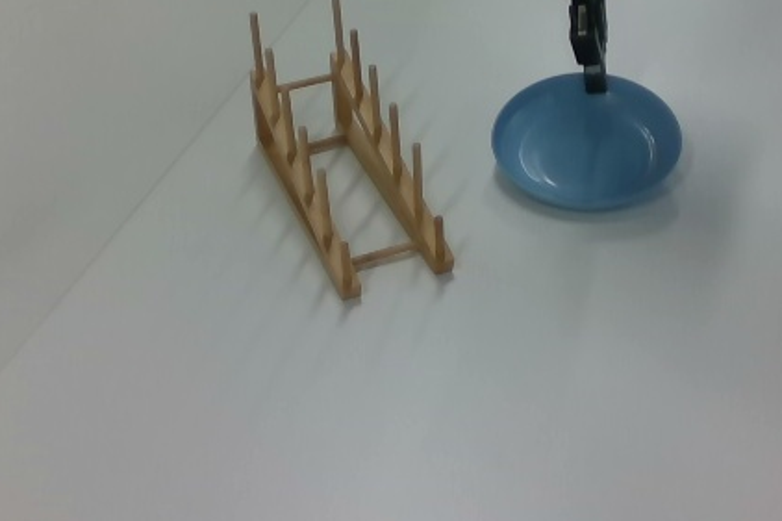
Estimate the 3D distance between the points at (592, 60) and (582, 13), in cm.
5.7
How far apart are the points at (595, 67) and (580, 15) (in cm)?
7.6
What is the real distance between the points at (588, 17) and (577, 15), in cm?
1.2
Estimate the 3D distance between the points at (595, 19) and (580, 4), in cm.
2.6
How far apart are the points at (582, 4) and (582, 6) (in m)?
0.003
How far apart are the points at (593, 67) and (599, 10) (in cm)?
6.8
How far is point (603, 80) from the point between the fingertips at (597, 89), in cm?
1.8
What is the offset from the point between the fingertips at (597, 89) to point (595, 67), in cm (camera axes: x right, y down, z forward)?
-0.9, -2.2, -2.8
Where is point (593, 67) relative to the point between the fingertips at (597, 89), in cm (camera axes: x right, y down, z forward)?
-1.0, -2.2, -2.8
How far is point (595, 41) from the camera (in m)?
1.199
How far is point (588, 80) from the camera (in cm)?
127.3
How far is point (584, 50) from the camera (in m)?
1.216
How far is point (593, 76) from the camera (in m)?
1.262
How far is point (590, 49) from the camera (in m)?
1.212
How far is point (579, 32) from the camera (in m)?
1.197
